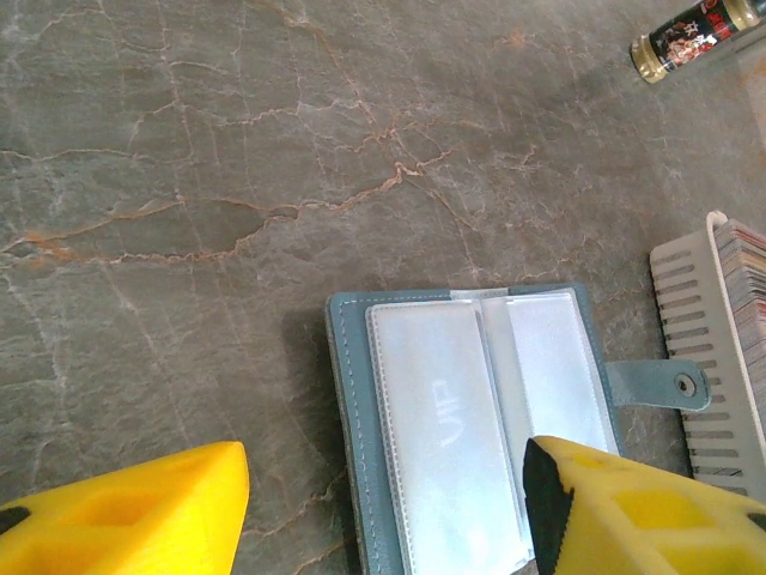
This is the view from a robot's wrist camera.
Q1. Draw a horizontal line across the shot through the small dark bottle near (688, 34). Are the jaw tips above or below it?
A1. below

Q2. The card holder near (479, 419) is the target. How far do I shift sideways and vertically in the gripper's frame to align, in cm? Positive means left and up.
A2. (-3.4, -4.1)

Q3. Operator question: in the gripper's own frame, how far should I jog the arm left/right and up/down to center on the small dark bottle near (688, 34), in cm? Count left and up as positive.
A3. (-23.6, 9.2)

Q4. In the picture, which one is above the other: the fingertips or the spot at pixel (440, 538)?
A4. the fingertips

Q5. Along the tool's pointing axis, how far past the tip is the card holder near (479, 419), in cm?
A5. 6.0

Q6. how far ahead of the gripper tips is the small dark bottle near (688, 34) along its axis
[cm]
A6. 34.8

